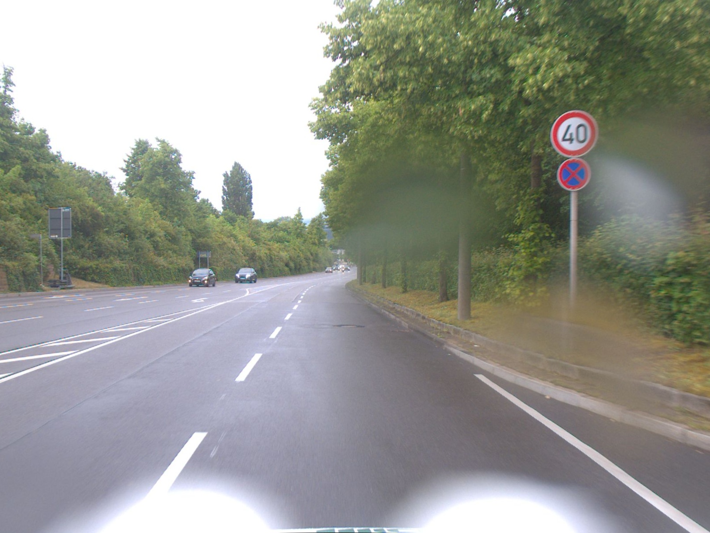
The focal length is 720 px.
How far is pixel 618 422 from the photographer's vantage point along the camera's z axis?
7.09 metres

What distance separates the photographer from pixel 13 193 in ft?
133

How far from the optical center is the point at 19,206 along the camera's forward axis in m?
38.3

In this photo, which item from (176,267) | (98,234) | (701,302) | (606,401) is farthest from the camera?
(176,267)

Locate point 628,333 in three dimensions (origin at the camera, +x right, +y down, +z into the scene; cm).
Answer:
(395, 92, 1047)

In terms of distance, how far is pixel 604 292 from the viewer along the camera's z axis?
1155cm

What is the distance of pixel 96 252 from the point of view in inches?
1891

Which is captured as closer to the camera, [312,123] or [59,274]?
[312,123]

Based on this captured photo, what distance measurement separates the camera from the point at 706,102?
1575 centimetres

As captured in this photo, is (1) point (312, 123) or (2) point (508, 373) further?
(1) point (312, 123)

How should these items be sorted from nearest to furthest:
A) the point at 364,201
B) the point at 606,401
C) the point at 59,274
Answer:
1. the point at 606,401
2. the point at 364,201
3. the point at 59,274

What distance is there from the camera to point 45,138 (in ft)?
148

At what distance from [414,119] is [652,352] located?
725 cm

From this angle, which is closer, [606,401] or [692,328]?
[606,401]

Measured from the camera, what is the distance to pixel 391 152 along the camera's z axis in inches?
896

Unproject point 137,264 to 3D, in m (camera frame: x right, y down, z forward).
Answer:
(-16.06, -0.14, 52.62)

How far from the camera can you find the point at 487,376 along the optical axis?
1019 cm

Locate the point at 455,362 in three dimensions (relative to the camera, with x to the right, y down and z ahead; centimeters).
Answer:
(160, 146, 1152)

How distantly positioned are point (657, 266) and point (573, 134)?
2001 mm

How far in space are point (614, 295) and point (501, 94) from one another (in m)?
3.69

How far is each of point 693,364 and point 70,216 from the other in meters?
37.7

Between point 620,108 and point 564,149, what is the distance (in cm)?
255

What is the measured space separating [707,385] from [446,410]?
2544 millimetres
